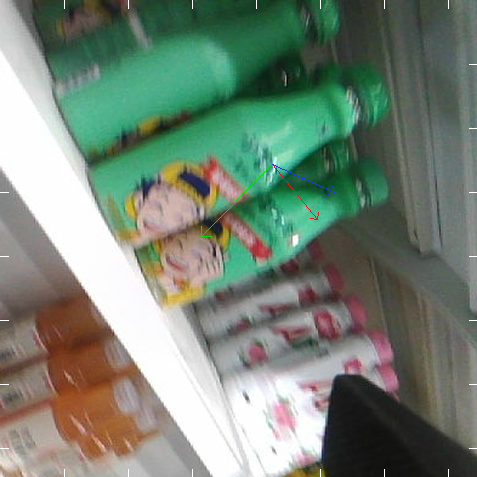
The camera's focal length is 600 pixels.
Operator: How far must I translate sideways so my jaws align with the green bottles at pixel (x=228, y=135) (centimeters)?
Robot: 5.6 cm to the right, more or less.
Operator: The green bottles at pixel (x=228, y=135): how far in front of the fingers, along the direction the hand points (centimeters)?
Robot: 29.8 cm in the pointing direction.
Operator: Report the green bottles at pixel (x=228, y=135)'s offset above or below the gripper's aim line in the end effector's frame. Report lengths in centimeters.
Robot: It's 0.8 cm up.
